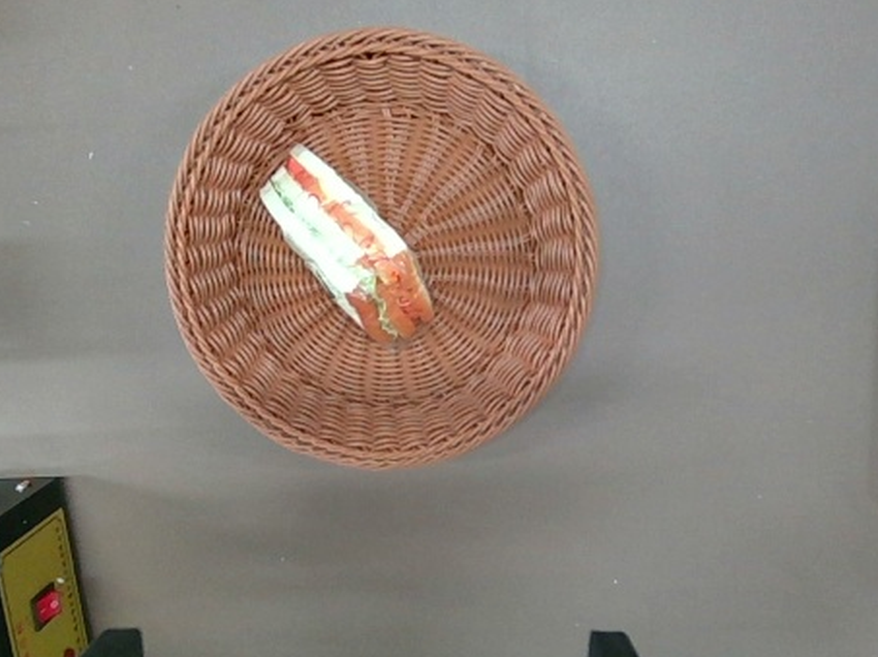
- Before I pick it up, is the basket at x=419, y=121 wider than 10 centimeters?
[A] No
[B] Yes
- B
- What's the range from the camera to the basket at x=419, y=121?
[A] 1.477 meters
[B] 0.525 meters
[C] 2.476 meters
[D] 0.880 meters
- B
